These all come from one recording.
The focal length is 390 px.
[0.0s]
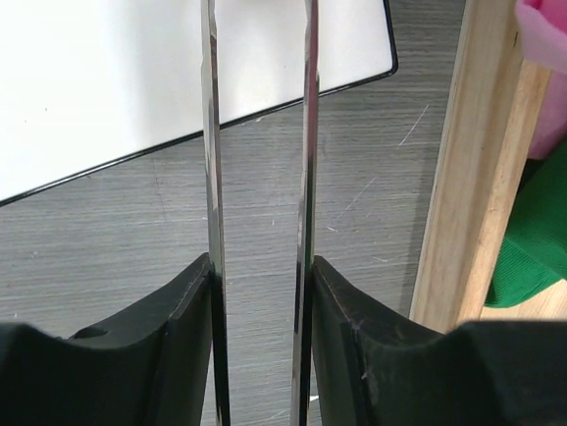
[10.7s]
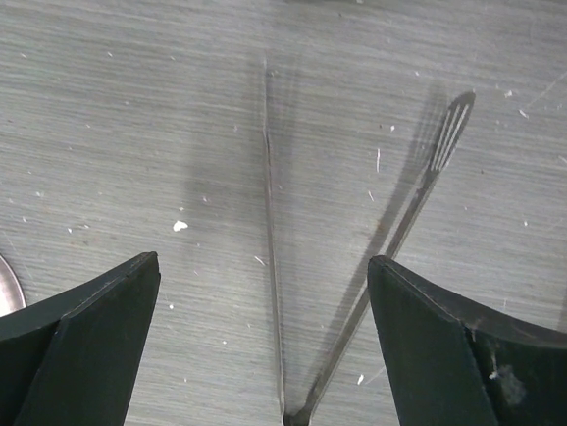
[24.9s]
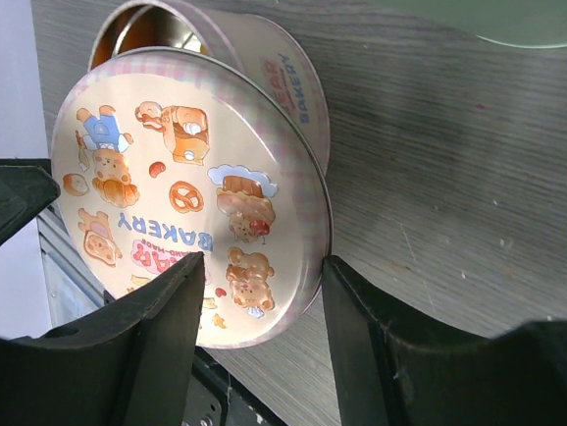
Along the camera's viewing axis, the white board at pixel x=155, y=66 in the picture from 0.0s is 0.176m out.
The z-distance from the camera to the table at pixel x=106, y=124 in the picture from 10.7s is 0.273m.
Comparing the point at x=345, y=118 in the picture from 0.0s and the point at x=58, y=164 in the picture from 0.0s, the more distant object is the point at x=345, y=118 in the picture from 0.0s.
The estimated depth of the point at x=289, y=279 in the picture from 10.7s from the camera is 0.292m.
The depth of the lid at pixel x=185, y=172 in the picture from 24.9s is 0.141m.
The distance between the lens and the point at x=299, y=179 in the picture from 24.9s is 0.130m.
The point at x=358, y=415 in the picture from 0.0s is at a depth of 0.068m.
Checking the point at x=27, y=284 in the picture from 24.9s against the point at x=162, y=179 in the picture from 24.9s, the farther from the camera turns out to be the point at x=27, y=284 in the picture from 24.9s.
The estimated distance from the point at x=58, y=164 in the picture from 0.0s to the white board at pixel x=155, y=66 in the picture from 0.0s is 0.066m.
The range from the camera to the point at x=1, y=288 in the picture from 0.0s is 0.223m.
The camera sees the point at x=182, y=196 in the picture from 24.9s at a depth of 0.146m.
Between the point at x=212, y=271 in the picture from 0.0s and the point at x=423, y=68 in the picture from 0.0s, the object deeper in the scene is the point at x=423, y=68 in the picture from 0.0s.
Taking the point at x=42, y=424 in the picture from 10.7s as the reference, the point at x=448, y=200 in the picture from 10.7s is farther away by 0.217m.
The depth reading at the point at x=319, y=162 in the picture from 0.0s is 0.234m.
